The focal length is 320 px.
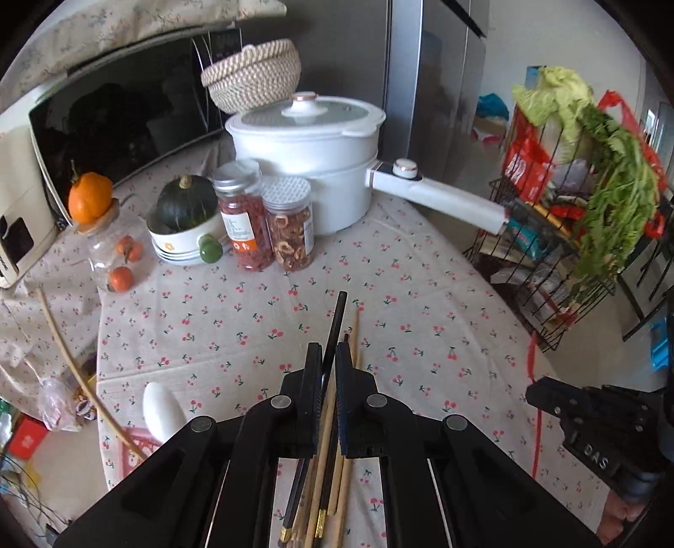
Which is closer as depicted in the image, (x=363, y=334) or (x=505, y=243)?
(x=363, y=334)

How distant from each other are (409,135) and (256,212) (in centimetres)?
40.0

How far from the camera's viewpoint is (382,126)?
1.644ft

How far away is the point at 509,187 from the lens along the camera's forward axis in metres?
0.348

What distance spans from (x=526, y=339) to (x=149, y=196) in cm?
72.4

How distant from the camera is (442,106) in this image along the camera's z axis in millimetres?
539

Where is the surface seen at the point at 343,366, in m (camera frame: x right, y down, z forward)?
(0.005, 0.030, 0.092)

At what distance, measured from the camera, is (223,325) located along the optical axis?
1.000 feet

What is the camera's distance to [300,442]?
2.32 inches

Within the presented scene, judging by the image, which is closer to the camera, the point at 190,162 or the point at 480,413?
the point at 480,413

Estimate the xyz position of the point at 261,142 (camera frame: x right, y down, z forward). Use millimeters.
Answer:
(-82, -172, 272)

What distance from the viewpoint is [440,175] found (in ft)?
2.783

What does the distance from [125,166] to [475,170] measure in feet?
5.951

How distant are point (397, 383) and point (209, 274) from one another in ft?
0.967

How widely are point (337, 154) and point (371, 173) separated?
0.070m

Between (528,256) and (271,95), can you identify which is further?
(528,256)

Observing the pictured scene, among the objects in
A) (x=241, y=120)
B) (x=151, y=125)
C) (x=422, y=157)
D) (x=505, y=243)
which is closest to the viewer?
(x=241, y=120)

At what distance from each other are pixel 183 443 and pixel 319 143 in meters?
0.304

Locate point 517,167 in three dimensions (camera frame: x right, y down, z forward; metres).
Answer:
(0.317, -0.197, 0.317)

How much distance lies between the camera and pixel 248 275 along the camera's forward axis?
1.169 feet

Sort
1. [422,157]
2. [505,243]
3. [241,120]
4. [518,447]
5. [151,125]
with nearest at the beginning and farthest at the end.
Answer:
[518,447]
[241,120]
[151,125]
[505,243]
[422,157]

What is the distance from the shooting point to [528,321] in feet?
1.362

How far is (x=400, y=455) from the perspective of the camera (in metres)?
0.050
